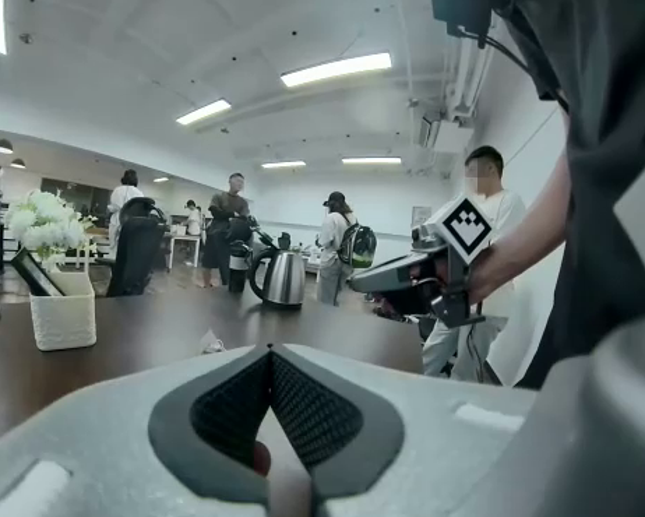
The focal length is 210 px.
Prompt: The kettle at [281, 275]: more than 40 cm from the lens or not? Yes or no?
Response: Yes

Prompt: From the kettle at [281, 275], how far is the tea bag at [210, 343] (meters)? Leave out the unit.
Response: 0.390

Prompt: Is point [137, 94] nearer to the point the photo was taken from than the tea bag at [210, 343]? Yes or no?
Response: No

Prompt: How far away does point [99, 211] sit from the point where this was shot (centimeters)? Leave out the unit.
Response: 279.9

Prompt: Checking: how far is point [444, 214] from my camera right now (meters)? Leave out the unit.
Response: 0.248

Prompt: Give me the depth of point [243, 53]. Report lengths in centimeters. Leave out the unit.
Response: 210.1

